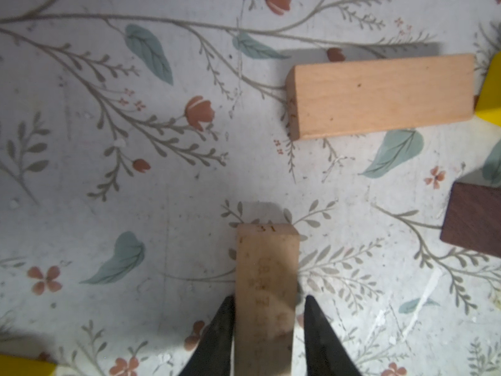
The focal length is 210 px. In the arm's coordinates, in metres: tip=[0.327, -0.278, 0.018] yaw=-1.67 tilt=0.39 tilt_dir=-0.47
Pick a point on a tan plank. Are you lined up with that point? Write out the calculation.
Tan plank: at (353, 97)
Spot straight below the gripper: (267, 310)
Gap right in the picture ~ 0.032 m
Gap up in the picture ~ 0.084 m
Picture right, in the arm's axes = (cos(yaw), sin(yaw)) = (cos(-1.67), sin(-1.67)) = (-0.099, -0.995)
Picture up, in the arm's axes = (-sin(yaw), cos(yaw)) = (0.995, -0.099)
Move = gap right * picture right + gap up * picture up = 0.032 * (-0.099, -0.995) + 0.084 * (0.995, -0.099) = (0.080, -0.040) m
Goal = tip + move = (0.327, -0.278) + (0.080, -0.040) = (0.407, -0.318) m
Length of the move = sqrt(0.080**2 + (-0.040)**2) = 0.089 m
Lined up (within 0.02 m)? 0.089 >= 0.02, so no
